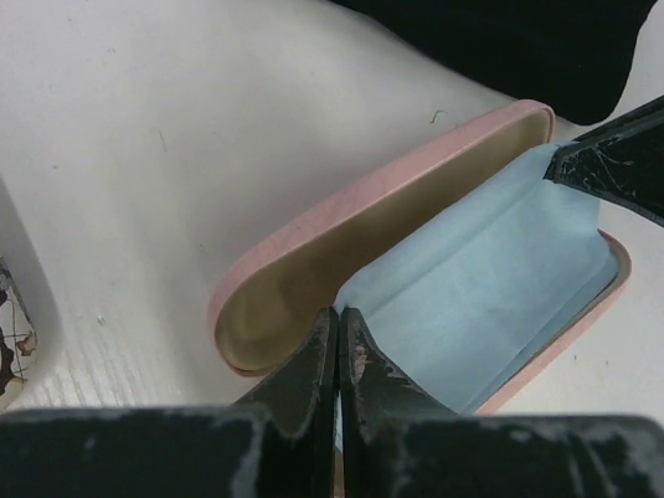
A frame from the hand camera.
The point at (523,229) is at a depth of 7.3 in.
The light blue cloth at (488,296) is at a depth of 7.2 in.
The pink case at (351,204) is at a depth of 6.1 in.
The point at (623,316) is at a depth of 9.7 in.
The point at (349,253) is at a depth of 7.0 in.
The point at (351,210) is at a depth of 6.0 in.
